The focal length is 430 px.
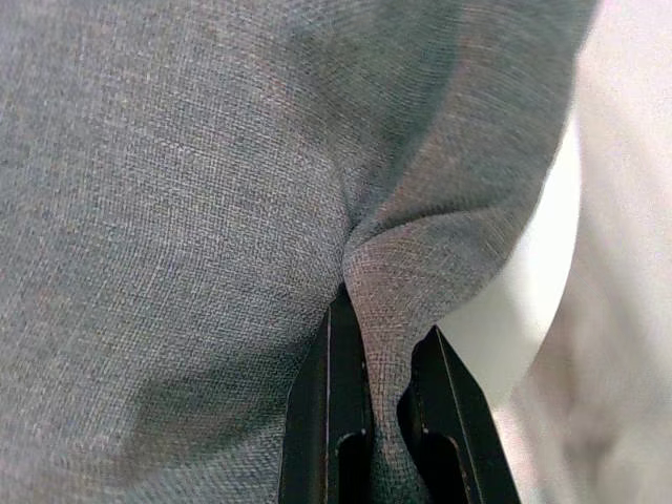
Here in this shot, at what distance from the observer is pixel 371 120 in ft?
0.30

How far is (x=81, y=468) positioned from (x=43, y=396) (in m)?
0.02

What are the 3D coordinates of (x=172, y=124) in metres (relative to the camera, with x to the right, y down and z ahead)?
(-0.031, -0.023, 0.082)

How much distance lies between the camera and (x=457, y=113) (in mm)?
89

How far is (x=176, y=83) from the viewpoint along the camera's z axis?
0.08 metres

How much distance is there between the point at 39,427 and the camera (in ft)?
0.28

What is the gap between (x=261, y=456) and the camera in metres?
0.09

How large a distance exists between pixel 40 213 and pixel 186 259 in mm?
28

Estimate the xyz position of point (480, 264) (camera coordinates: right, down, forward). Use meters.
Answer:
(0.029, 0.004, 0.086)

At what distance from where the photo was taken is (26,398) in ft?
0.27

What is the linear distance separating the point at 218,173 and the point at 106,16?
3.3 cm

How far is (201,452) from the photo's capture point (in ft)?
0.28

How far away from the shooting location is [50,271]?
0.08 metres

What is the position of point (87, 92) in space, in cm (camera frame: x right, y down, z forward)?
(-4.6, -2.8, 7.8)

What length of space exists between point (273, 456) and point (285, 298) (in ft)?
0.10

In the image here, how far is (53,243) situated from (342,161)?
0.06 m

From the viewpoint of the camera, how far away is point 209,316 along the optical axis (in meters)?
0.09

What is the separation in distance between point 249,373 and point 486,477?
5.2 centimetres
